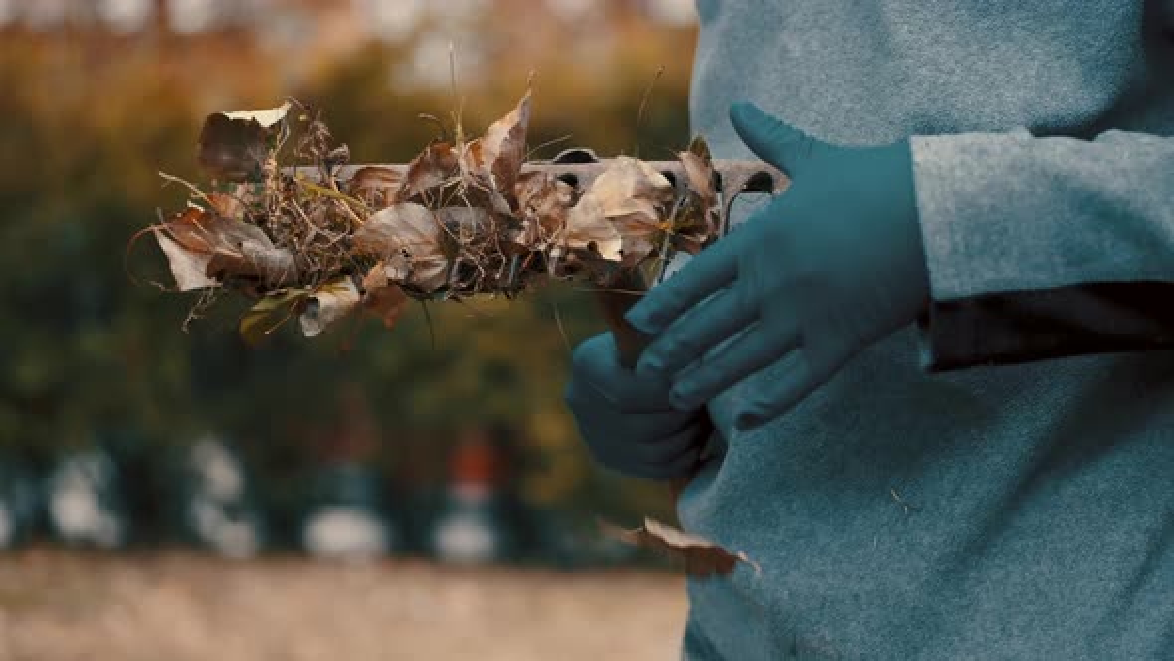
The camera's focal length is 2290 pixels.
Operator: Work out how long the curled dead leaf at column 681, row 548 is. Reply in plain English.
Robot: Somewhere around 0.3 feet.
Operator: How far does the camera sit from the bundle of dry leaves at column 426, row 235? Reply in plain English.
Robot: Roughly 4.4 feet.
